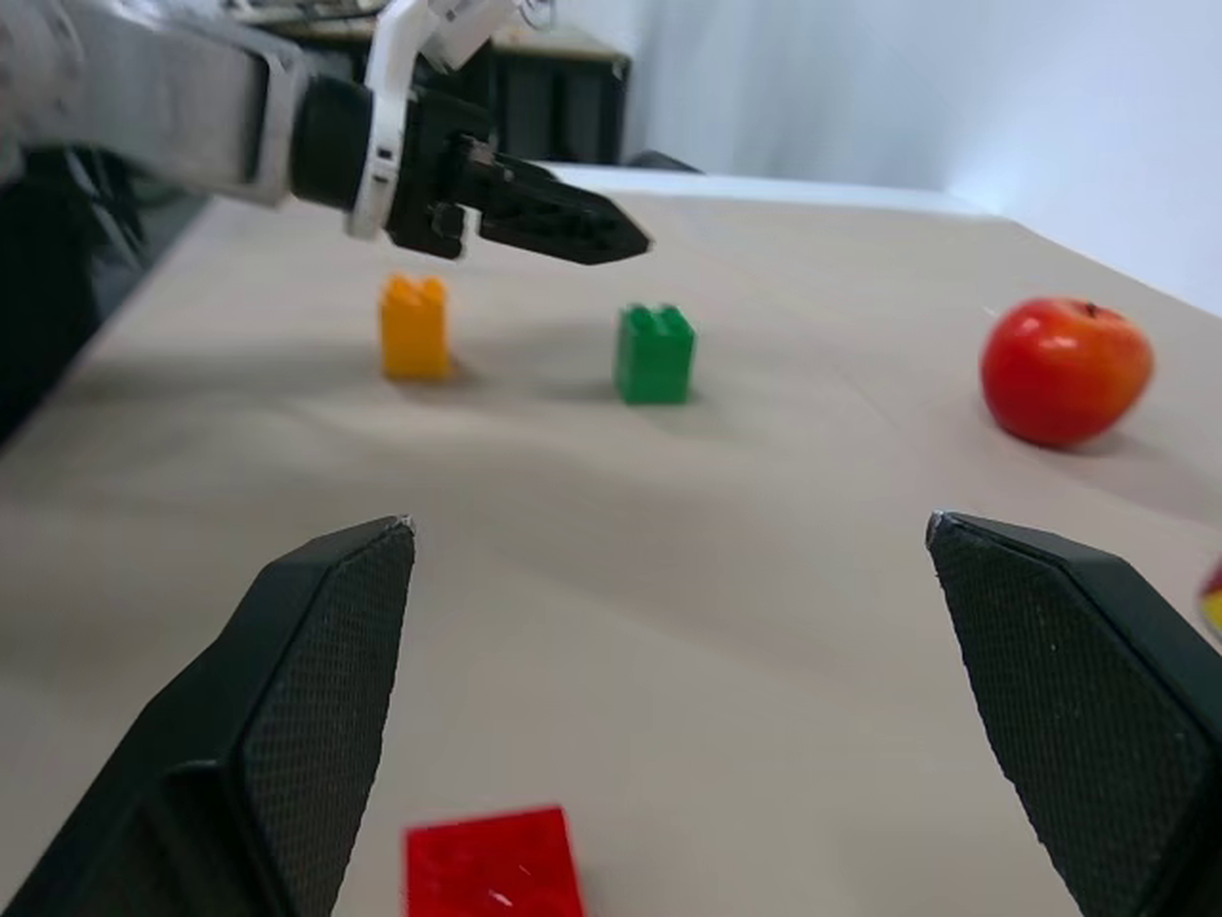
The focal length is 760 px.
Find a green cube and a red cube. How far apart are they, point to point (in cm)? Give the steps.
Green cube: at (655, 354), depth ~ 35.3 cm
Red cube: at (491, 866), depth ~ 14.3 cm
Offset in the image plane ~ 13.5 cm
Depth offset = 35.3 - 14.3 = 21.0 cm
Distance = sqrt(offset in the image plane**2 + depth offset**2) = sqrt(13.5**2 + 21.0**2) = 25.0 cm
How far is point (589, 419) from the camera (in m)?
0.347
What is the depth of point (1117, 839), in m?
0.067
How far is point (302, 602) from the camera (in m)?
0.071
